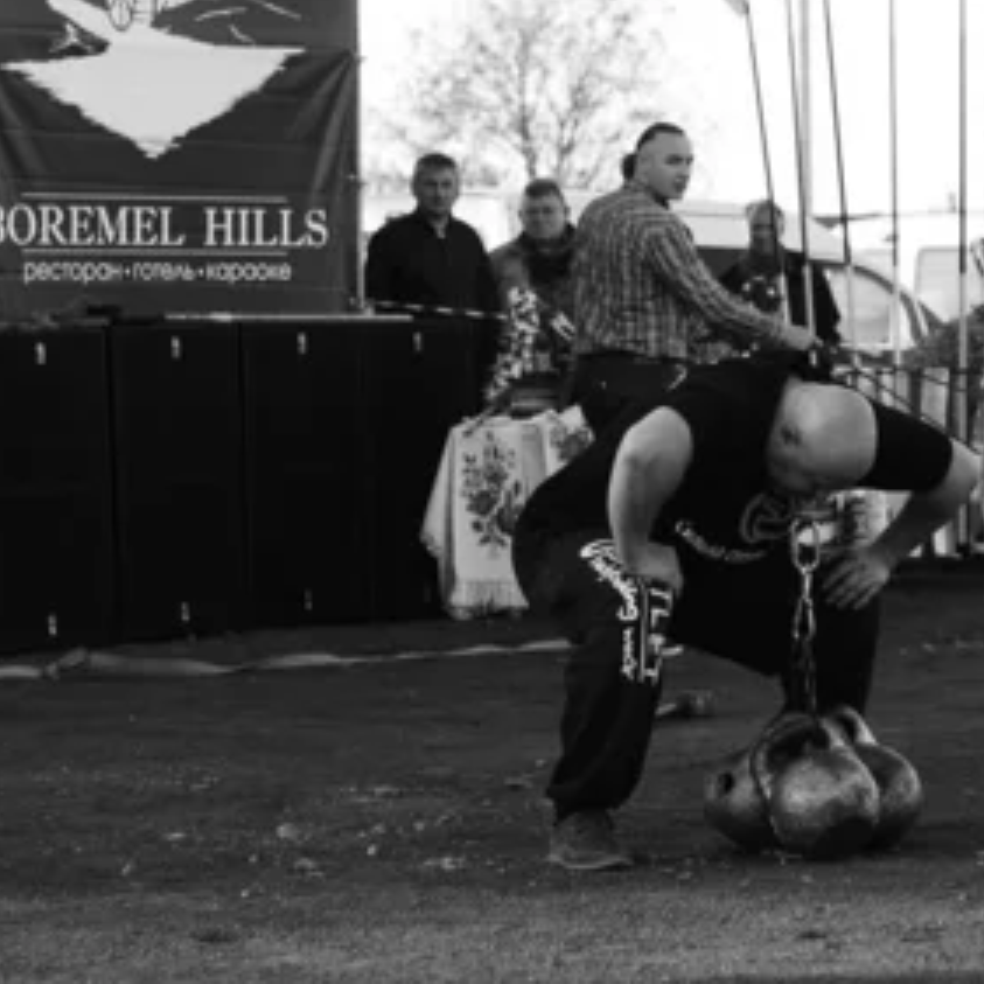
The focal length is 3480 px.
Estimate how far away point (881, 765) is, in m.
8.211
